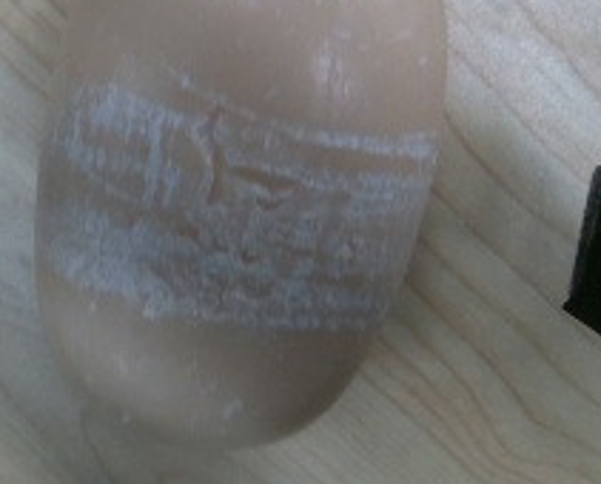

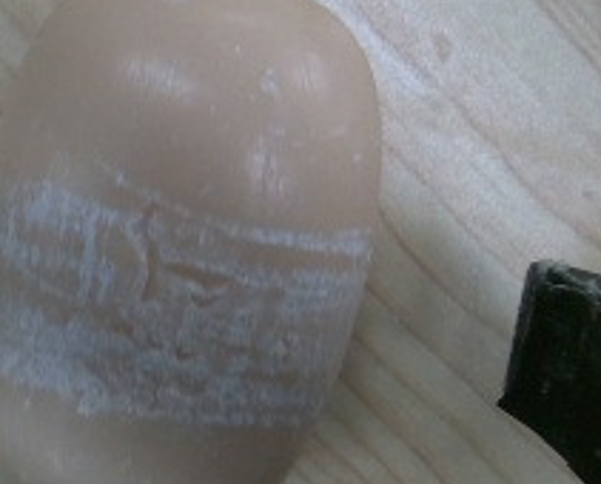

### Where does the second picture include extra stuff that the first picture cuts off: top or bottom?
top

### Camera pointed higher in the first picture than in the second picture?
no

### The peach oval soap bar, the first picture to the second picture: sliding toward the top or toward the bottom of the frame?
toward the bottom

